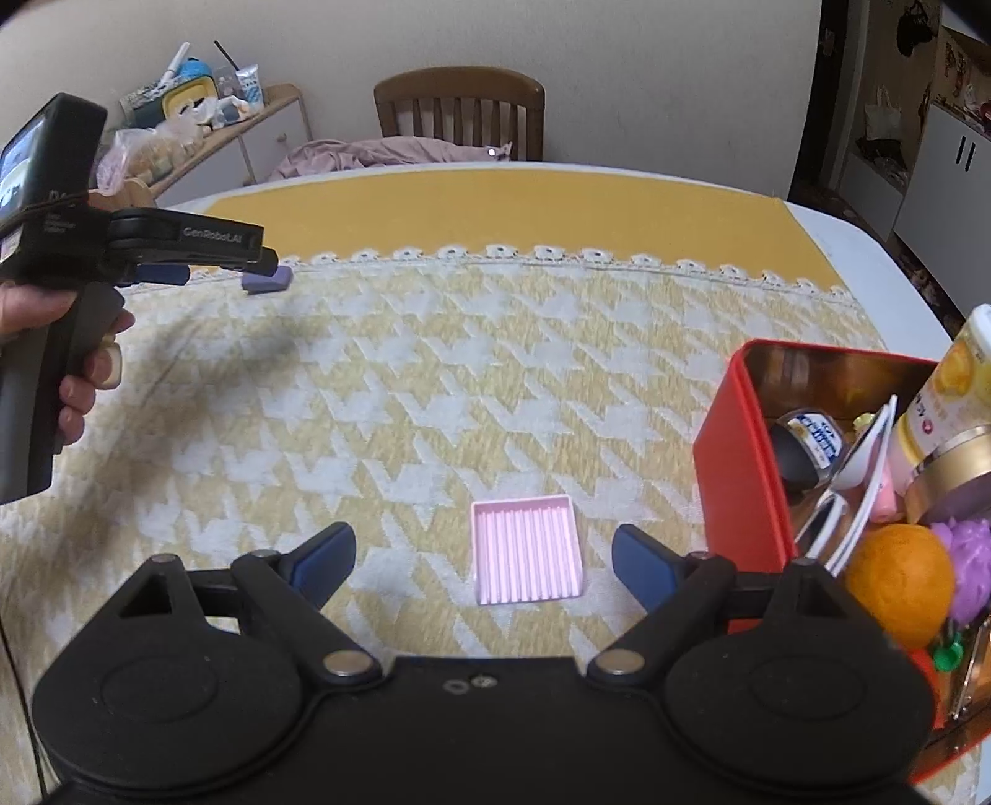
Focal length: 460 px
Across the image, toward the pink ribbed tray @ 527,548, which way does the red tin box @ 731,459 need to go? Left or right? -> left
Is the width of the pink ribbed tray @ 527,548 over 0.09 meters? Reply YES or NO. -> NO
